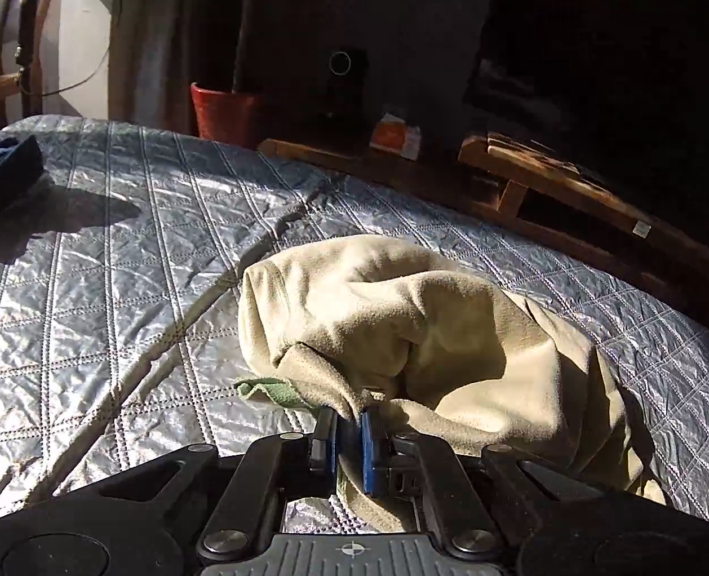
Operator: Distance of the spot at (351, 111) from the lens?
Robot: 109 cm
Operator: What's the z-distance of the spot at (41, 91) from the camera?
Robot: 100 cm
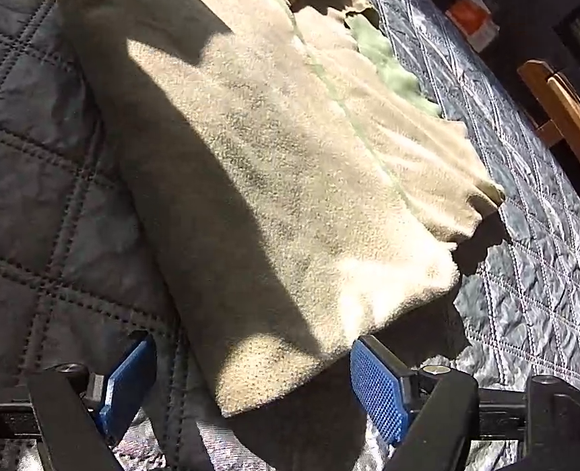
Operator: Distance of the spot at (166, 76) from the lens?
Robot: 19 cm
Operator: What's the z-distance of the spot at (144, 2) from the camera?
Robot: 20 cm
